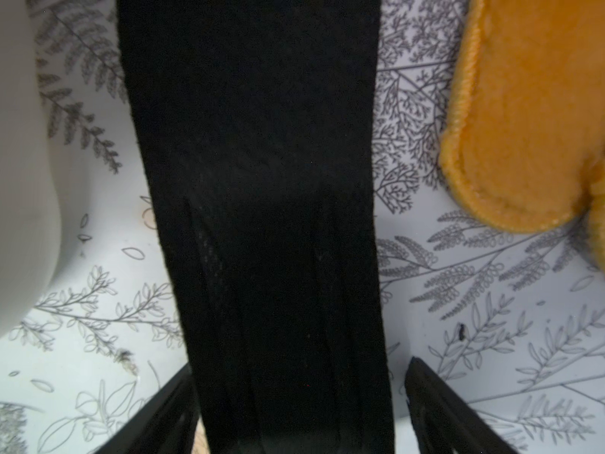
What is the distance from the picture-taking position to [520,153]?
0.080 m

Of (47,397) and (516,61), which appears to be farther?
(47,397)

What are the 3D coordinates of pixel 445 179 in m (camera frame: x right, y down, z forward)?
(0.049, -0.015, 0.088)

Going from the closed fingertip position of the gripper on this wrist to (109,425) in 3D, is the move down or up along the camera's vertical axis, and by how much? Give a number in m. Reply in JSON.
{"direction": "down", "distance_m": 0.022}

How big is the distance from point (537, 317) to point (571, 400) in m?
0.037

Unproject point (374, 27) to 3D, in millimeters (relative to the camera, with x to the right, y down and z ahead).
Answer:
(22, -57, 78)

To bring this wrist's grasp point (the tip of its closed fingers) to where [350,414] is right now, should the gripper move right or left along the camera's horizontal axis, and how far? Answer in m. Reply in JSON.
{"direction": "right", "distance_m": 0.017}

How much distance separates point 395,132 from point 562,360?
10.3 cm

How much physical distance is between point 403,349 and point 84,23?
149 millimetres

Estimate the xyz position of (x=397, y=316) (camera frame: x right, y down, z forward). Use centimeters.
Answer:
(3.5, 3.1, 9.4)

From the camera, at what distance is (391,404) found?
0.092 meters

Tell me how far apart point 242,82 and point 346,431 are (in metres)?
0.116

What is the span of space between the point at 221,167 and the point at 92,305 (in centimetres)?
7.0

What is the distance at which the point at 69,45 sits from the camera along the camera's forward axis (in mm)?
81

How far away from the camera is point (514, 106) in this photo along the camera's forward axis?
0.078 meters

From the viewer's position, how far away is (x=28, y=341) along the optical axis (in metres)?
0.094

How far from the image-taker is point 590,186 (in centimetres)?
8.2

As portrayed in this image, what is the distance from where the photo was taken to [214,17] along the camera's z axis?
0.076 meters

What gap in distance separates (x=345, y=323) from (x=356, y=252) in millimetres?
23

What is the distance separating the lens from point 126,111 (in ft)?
0.275

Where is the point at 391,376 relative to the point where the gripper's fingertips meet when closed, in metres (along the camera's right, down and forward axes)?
(0.034, 0.002, 0.002)

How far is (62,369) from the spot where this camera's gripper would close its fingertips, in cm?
9.2

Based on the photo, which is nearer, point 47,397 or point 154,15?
point 154,15

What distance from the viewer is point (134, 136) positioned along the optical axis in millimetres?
85
